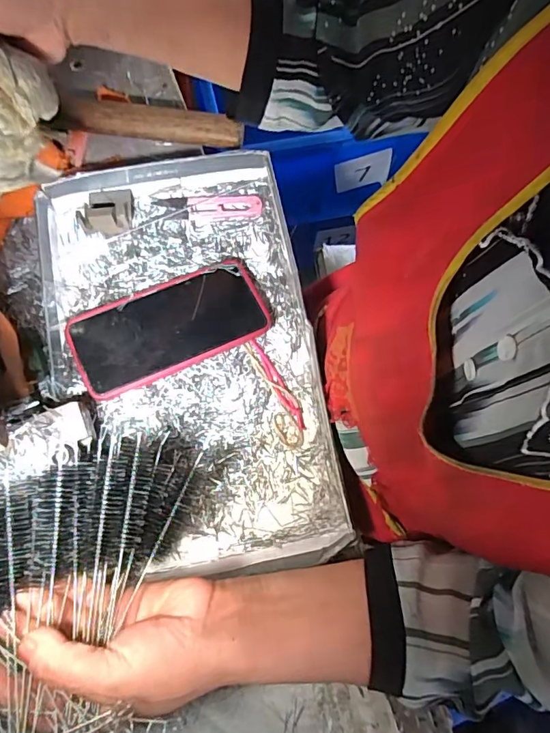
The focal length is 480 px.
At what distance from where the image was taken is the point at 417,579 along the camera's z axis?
0.30 metres

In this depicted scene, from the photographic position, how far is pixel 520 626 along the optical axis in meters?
0.27

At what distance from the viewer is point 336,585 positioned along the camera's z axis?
0.992ft

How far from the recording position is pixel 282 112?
35.2 centimetres

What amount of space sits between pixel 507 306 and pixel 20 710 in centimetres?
33.8

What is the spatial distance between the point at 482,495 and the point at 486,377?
0.07 metres

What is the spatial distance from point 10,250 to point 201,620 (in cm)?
36.6

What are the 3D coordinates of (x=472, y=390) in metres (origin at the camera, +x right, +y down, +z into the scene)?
(0.114, 0.014, 0.274)

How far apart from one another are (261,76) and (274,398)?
0.24 meters

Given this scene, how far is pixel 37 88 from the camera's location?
0.23m

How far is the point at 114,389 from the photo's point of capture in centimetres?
37.8

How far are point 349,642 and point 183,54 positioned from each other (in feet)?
1.18

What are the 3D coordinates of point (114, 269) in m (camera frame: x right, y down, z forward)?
(-0.145, -0.088, 0.430)

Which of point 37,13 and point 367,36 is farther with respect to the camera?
point 367,36

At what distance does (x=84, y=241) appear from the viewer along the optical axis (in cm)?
43.4

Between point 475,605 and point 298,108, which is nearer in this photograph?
point 475,605

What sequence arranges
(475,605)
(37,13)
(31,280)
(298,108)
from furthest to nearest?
1. (31,280)
2. (298,108)
3. (475,605)
4. (37,13)

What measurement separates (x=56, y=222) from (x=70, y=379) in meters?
0.16

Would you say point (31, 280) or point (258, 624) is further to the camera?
point (31, 280)

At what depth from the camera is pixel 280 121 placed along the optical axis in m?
0.37

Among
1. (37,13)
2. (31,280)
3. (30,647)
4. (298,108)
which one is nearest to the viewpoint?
(37,13)

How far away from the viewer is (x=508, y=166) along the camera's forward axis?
212 millimetres

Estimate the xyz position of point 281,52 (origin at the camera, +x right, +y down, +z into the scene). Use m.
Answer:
(0.004, -0.201, 0.306)
